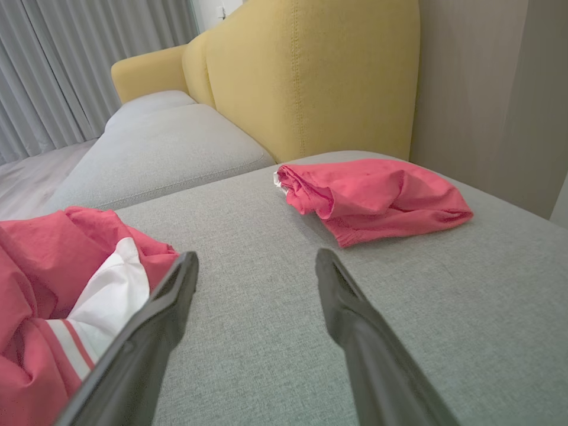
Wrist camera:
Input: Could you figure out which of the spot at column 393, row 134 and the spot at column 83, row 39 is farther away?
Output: The spot at column 83, row 39
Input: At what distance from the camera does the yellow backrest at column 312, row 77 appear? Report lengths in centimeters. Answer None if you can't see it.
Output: 59.5cm
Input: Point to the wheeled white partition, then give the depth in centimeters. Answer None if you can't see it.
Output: None
